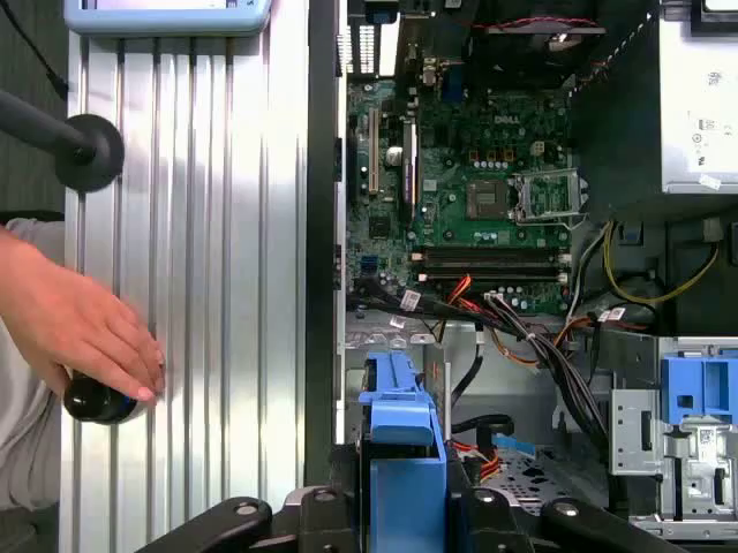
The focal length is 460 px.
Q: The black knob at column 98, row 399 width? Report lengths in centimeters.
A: 3.5 centimeters
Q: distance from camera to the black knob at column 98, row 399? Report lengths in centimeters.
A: 43.2 centimeters
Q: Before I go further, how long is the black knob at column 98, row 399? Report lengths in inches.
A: 2.4 inches
